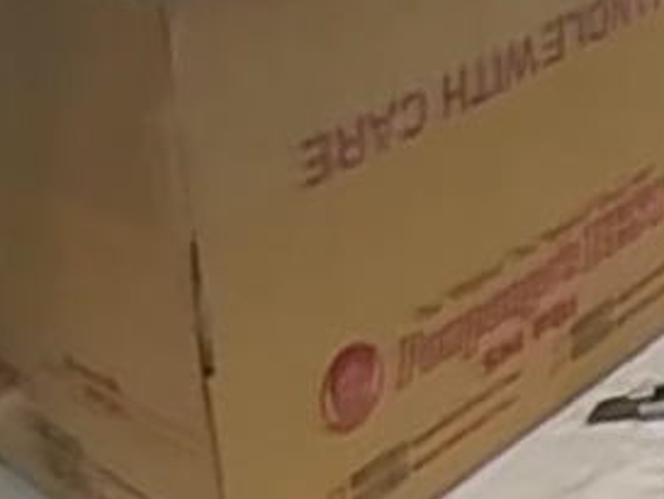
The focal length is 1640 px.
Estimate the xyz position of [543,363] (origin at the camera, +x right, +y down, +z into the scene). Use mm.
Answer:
(104, 57, 809)

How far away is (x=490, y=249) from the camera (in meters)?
0.78

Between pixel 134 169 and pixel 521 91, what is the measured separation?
0.19 m

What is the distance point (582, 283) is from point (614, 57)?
0.12 meters

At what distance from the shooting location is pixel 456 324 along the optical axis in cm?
74.3

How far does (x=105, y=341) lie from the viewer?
0.69m

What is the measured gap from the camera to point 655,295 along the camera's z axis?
2.797ft

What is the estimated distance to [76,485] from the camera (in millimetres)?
785

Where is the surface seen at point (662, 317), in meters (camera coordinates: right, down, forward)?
(0.175, 0.037, 0.862)

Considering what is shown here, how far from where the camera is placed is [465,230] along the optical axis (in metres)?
0.76

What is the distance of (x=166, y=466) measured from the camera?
27.51 inches

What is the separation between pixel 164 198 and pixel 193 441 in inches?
4.56

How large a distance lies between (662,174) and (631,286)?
0.196 ft

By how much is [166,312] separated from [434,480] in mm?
187

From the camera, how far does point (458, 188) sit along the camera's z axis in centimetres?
73.6

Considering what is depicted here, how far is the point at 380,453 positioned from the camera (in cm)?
73.6

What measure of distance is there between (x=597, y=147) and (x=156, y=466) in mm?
248

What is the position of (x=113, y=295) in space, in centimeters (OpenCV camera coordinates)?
(-8.4, 1.7, 66.2)
